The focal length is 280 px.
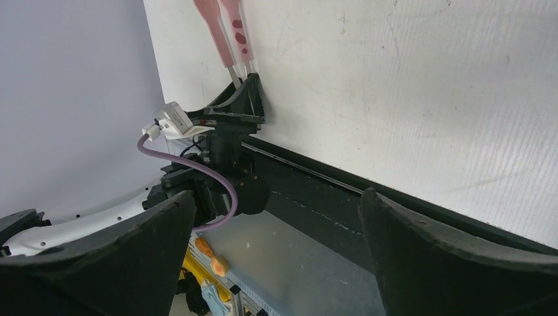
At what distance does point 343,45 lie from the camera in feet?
1.18

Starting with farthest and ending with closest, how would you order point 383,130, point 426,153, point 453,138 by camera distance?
1. point 383,130
2. point 426,153
3. point 453,138

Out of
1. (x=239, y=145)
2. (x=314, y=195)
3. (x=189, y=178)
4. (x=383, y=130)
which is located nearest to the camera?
(x=383, y=130)

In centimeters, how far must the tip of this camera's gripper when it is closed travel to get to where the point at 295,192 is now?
38.1

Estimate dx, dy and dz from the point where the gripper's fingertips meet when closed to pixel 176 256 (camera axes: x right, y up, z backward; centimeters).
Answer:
(-4.3, -2.4, 2.7)

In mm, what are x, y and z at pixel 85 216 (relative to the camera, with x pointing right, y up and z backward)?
(-265, -77, -386)

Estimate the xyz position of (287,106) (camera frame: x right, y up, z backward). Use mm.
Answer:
(14, 87, -464)

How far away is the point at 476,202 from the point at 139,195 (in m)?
0.44

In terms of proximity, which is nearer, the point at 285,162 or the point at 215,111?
the point at 215,111

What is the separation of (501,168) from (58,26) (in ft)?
2.73

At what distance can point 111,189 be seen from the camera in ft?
2.66

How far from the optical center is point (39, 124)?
2.125ft

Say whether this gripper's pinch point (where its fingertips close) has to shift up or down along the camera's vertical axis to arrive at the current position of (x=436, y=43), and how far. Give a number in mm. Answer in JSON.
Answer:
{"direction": "up", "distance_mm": 137}

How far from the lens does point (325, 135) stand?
43.1 cm

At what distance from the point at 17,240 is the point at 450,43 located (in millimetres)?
539

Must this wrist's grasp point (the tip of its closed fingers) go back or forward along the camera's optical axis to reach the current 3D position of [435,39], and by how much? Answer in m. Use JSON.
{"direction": "forward", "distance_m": 0.137}

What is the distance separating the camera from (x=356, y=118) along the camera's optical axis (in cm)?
38.4

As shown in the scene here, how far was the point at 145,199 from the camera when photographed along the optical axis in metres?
0.41

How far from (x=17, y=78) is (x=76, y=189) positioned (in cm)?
29.6

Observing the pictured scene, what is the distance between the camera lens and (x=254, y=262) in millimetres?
750

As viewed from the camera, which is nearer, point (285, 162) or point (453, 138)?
point (453, 138)

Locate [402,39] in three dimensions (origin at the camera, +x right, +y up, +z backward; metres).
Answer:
(0.134, 0.133, -0.308)

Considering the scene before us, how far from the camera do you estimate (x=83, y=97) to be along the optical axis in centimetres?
68.8

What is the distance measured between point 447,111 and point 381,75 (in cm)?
8.5

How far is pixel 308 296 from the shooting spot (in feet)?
2.05

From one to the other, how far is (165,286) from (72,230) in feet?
1.14

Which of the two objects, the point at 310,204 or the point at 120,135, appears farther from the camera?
the point at 120,135
